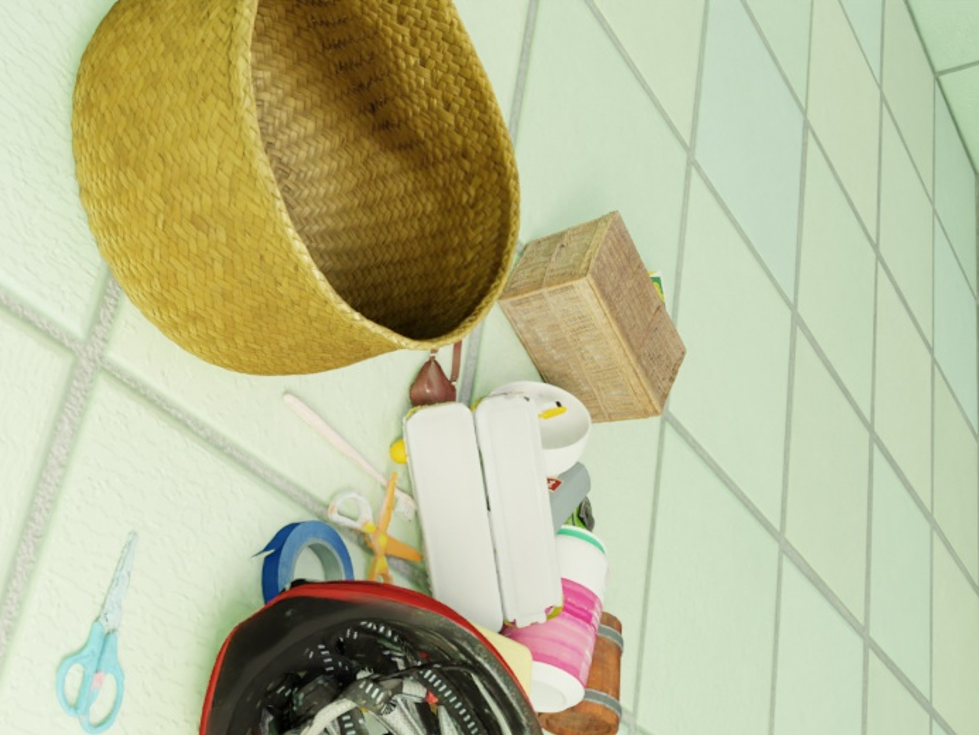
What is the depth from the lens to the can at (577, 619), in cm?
122.7
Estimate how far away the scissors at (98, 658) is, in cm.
83.1
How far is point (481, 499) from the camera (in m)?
1.116
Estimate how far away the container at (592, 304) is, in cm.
133.8
